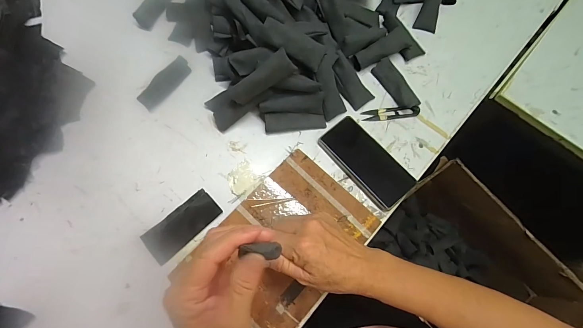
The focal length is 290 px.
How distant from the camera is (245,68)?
466 mm

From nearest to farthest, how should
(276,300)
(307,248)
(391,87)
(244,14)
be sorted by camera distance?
1. (307,248)
2. (276,300)
3. (244,14)
4. (391,87)

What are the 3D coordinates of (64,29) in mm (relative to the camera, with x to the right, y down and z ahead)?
(-444, -264, 576)

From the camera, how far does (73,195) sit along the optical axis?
1.519 ft

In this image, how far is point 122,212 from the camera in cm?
45.4

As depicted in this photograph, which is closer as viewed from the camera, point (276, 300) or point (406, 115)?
point (276, 300)

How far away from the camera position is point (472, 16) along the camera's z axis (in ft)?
1.955

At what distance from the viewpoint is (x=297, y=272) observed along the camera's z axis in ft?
0.927

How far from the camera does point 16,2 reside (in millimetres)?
546

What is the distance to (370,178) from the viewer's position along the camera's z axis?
1.635 feet

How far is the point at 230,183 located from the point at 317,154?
15.1 cm

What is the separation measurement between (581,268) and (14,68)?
49.91 inches

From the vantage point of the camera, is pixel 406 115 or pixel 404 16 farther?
pixel 404 16

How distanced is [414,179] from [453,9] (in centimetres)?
38.8

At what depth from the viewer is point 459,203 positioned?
853 millimetres

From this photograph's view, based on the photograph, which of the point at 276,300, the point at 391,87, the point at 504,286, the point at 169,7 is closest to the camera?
the point at 276,300

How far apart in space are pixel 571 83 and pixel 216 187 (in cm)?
67.2

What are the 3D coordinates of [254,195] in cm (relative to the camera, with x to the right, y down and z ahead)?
(-5.8, 4.9, 46.1)

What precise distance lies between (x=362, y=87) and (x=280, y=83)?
15.7 cm

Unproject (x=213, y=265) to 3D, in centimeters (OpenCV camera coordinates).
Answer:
(-5.3, 6.9, 20.0)

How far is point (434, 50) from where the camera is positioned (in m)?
0.562

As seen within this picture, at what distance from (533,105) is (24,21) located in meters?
0.940

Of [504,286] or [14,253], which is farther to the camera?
[504,286]
